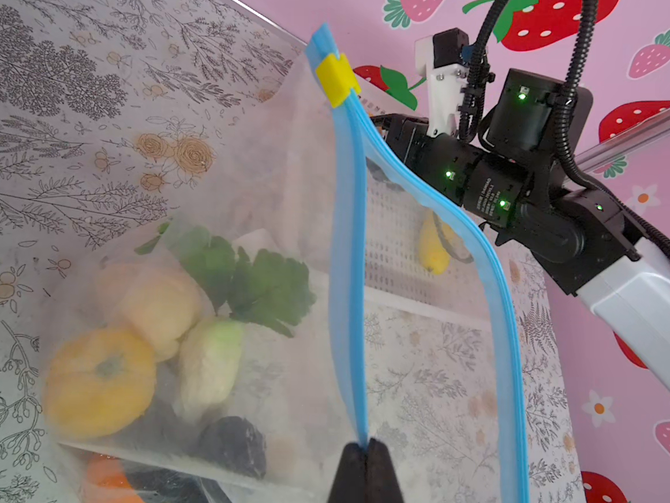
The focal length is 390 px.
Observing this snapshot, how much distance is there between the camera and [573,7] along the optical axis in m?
0.557

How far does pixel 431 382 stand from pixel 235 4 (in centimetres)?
57.0

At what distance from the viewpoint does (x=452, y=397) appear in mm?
556

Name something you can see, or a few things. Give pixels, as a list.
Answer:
- light-blue zipper [346,268]

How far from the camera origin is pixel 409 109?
728 mm

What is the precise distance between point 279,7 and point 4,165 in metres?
0.410

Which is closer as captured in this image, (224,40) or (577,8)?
(224,40)

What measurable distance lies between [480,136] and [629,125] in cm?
65.3

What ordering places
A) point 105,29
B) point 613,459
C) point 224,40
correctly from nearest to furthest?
1. point 105,29
2. point 224,40
3. point 613,459

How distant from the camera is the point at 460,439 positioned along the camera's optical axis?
1.772ft

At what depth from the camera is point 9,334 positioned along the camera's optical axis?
12.69 inches

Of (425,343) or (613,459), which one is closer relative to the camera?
(425,343)

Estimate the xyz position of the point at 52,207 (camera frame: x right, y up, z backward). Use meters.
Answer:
(-0.246, 0.037, -0.362)

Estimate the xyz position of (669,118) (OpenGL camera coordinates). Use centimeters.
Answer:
(66.7, 24.8, -71.2)

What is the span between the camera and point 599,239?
11.36 inches

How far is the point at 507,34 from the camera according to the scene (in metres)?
0.601

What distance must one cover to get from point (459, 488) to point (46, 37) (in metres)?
0.678

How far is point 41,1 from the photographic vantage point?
40.8cm
